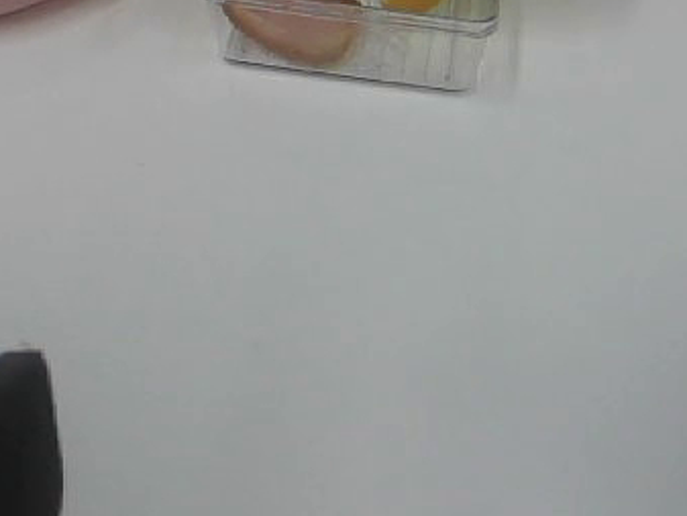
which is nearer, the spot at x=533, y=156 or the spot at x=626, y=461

The spot at x=626, y=461.

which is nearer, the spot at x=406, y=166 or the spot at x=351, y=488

The spot at x=351, y=488.

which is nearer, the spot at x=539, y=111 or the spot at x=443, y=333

The spot at x=443, y=333.

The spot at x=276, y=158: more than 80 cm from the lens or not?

No.

